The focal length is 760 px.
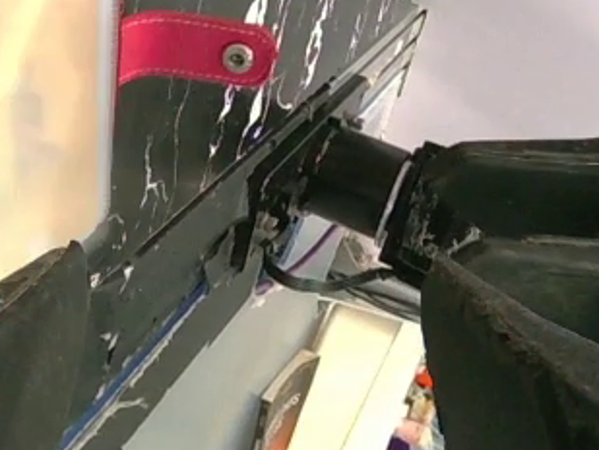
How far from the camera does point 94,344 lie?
0.298 metres

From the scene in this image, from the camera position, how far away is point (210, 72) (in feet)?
0.762

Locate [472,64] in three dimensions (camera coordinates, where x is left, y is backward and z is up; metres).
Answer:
(-0.165, -0.728, 0.153)

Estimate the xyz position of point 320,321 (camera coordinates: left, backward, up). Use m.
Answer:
(-0.024, -0.894, -0.110)

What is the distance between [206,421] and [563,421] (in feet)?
1.589

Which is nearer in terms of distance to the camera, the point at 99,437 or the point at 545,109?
the point at 99,437

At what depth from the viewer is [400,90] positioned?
763 millimetres

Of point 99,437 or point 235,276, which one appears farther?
point 235,276

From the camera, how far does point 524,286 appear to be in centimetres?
17.7

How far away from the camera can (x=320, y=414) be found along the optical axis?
2.974ft

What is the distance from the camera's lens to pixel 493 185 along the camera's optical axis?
0.204m

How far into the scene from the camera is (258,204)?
426mm

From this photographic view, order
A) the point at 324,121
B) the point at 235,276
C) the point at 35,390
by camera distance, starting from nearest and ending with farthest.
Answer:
the point at 35,390, the point at 235,276, the point at 324,121

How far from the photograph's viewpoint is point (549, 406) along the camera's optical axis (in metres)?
0.086

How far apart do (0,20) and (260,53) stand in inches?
3.70

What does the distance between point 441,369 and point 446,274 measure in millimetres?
16

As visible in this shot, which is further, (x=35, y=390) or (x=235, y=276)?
(x=235, y=276)

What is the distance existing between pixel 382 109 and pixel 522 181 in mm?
525

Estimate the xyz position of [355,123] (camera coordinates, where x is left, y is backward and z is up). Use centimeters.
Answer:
(-4.2, -57.4, 7.7)

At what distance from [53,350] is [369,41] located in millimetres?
473

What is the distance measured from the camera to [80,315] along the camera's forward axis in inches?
5.79

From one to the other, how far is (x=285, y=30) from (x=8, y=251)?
21.6cm

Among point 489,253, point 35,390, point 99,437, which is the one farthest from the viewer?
point 99,437
